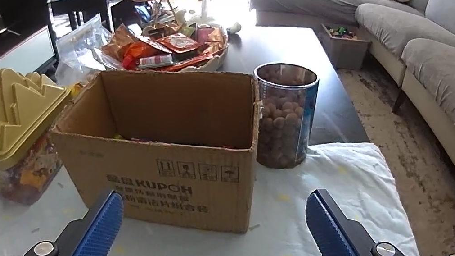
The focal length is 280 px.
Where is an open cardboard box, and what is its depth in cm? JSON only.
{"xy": [166, 156], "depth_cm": 25.8}
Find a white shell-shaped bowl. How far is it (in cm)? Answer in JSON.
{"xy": [166, 50], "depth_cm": 55.9}
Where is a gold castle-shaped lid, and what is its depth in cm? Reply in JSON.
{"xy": [17, 115], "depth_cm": 35.0}
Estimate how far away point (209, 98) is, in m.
0.385
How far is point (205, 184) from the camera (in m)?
0.275
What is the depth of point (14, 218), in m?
0.333
